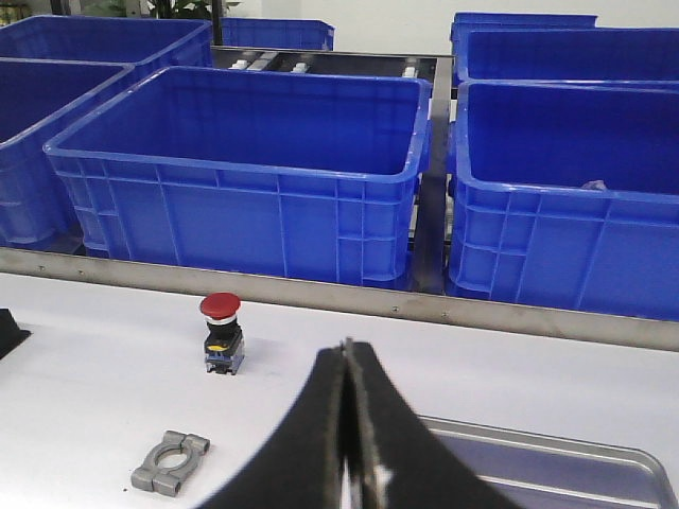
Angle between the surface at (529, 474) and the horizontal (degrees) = 1°
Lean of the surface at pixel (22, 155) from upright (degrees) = 9°
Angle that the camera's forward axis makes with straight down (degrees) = 61°
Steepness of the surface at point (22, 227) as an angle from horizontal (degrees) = 82°
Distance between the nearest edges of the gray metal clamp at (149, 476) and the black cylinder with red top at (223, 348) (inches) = 3 inches
